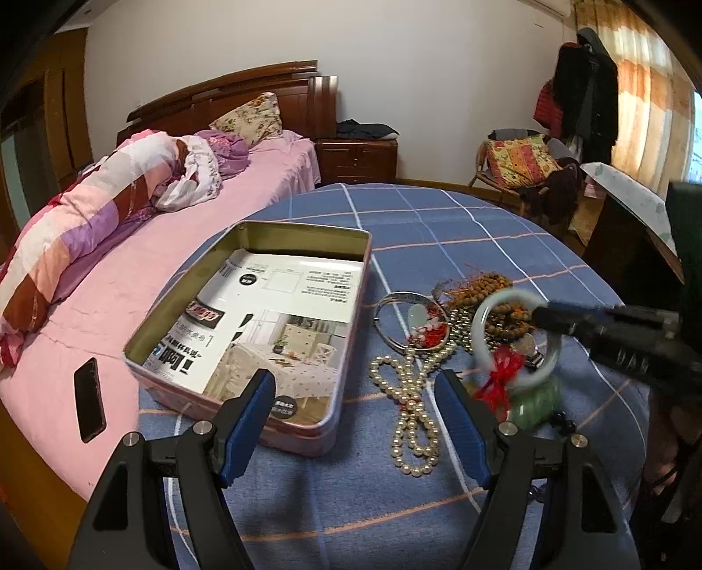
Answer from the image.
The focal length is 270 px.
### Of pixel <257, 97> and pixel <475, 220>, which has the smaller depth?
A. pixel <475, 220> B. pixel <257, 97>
A

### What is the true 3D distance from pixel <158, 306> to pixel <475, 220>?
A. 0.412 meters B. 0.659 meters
A

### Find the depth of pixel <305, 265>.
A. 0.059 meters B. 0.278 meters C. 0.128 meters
B

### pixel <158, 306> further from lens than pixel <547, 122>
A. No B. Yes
A

